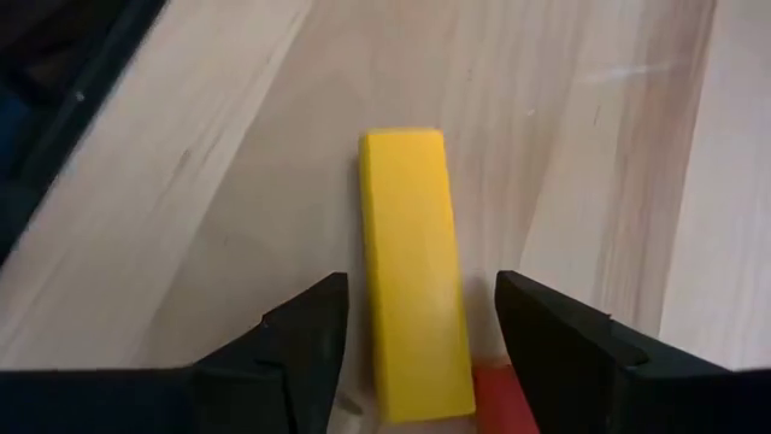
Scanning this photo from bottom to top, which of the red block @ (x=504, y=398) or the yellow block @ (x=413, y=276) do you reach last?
The yellow block
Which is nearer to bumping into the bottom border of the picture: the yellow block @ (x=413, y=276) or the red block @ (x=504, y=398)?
The red block
